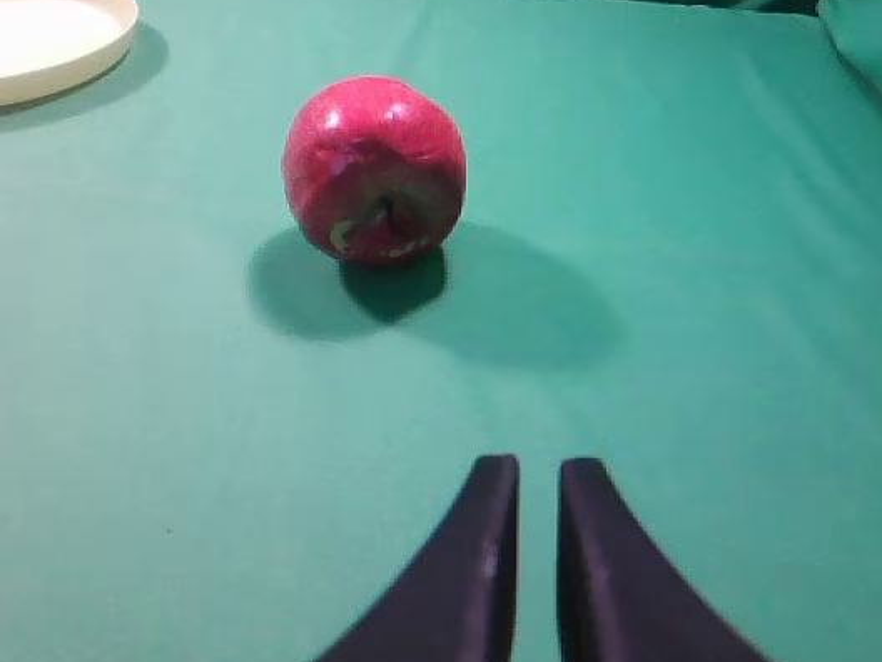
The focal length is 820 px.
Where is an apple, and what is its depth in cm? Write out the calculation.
Location: (373, 169)
Opposite edges: (374, 76), (374, 263)
Apparent size = 263 − 76 = 187 px
Real size ≈ 7.8 cm
Depth = focal length × real size / apparent size = 820 × 7.8 / 187 = 34.2 cm
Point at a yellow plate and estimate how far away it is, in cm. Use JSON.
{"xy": [76, 47], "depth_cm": 51.4}
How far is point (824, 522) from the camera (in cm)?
27.8
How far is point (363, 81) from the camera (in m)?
0.347
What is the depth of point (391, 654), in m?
0.071
